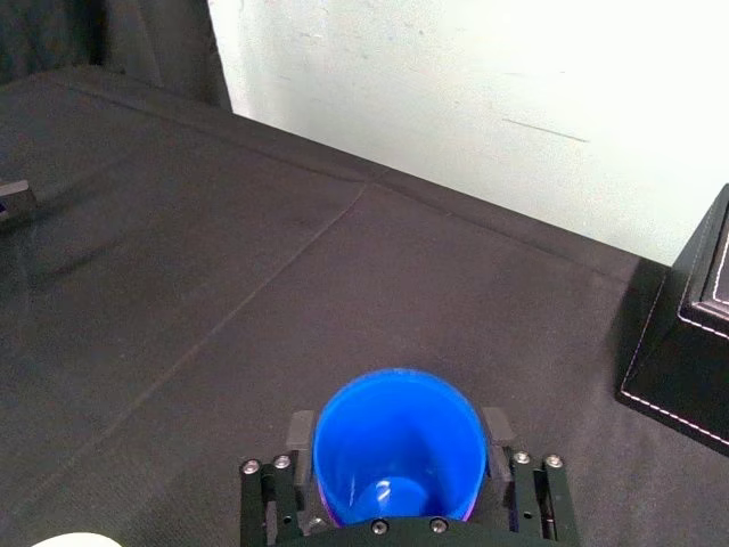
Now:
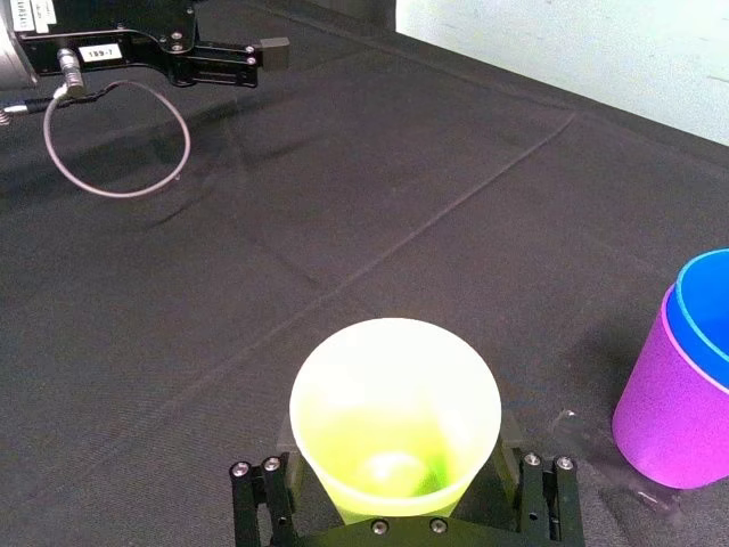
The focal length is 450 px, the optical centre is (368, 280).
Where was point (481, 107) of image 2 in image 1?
[281, 187]
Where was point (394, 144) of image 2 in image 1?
[191, 241]
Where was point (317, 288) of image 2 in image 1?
[91, 428]
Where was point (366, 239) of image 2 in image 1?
[149, 361]
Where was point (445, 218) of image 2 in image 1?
[230, 322]
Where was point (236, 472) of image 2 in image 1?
on the gripper
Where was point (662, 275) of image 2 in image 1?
[420, 353]
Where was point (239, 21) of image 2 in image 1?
[47, 103]
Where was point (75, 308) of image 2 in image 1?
out of view
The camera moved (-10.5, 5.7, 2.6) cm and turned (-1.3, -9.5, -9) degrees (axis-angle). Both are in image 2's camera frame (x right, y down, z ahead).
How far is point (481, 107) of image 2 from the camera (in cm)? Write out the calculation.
In image 1: (281, 187)
Lens distortion: small
Corrected for the turn = (281, 187) rotated by (1.3, 9.5, 9) degrees = (372, 171)
Parallax in x = 372 - 481 = -109 px
Pixels from centre = 372 - 368 = 4 px
Depth = (focal length × move right - pixels from centre × move ahead) / parallax = (450 × (-10.5) - 4 × 2.6) / (-109) = (-4725 - 10.4) / (-109) = -4735.4 / (-109) = 43.4 cm
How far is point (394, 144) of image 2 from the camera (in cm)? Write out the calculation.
In image 1: (191, 241)
Lens distortion: small
Corrected for the turn = (191, 241) rotated by (1.3, 9.5, 9) degrees = (280, 212)
Parallax in x = 280 - 394 = -114 px
Pixels from centre = 280 - 368 = -88 px
Depth = (focal length × move right - pixels from centre × move ahead) / parallax = (450 × (-10.5) - (-88) × 2.6) / (-114) = (-4725 - (-228.8)) / (-114) = -4496.2 / (-114) = 39.4 cm
